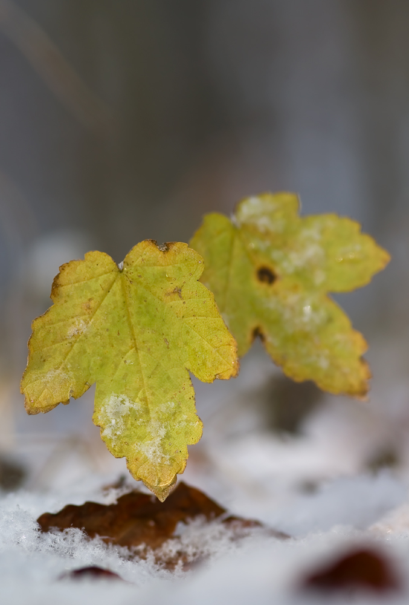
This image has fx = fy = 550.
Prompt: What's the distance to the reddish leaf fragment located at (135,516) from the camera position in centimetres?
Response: It's 13.9 cm away.

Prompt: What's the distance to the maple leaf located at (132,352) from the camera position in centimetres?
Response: It's 13.3 cm away.

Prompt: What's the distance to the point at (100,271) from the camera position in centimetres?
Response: It's 13.5 cm away.

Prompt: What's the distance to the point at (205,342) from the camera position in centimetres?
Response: It's 13.0 cm away.

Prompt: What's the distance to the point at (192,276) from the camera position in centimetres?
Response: It's 13.1 cm away.

